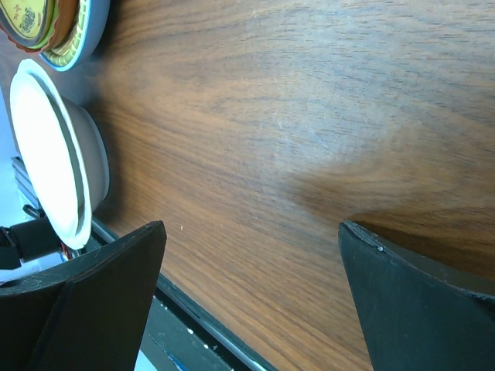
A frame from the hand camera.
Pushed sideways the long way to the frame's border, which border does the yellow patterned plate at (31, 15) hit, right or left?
Right.
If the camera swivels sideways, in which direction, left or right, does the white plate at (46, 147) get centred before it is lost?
Left.
